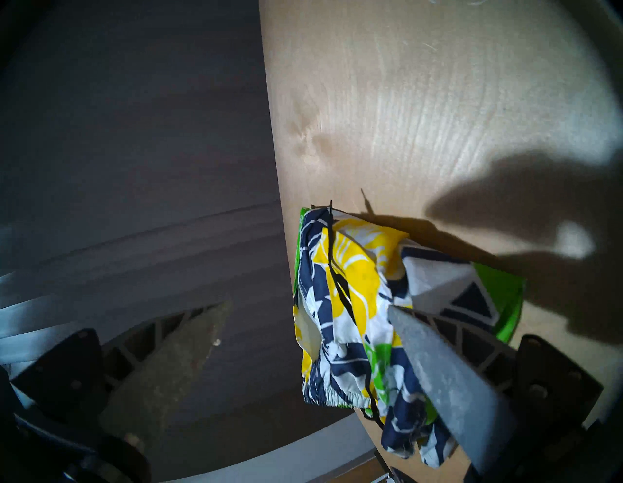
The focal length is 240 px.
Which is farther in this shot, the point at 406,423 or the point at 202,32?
the point at 202,32

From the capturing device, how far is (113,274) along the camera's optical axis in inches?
36.26

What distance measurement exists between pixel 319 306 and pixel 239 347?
4.601 ft

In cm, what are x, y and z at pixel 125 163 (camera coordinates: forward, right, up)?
(75.6, -64.7, 27.2)

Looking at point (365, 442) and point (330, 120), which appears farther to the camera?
point (365, 442)

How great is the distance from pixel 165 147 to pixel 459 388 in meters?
0.984

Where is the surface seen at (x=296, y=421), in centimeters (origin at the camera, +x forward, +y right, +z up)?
(180.2, -9.9, -150.3)

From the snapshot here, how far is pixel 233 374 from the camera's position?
1565 millimetres

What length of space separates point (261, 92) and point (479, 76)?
2.915 ft

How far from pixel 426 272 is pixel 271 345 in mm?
1616

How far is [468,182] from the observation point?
122 mm

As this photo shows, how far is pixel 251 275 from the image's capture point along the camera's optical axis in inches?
47.13

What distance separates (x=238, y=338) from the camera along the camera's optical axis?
1392 millimetres

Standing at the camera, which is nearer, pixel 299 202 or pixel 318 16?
pixel 318 16

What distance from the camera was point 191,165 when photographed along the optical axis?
852 millimetres

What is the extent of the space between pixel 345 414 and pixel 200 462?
1257 millimetres

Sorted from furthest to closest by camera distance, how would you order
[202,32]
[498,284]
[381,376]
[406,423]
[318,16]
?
1. [202,32]
2. [318,16]
3. [381,376]
4. [406,423]
5. [498,284]

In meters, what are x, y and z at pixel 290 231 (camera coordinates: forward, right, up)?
(0.506, -0.038, 0.017)

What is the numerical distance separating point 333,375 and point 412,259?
184 mm

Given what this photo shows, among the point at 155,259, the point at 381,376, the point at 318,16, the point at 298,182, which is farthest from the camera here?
the point at 155,259

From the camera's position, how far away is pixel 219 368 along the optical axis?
148.6 cm

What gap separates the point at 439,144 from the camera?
0.131 metres

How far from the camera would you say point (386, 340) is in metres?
0.149
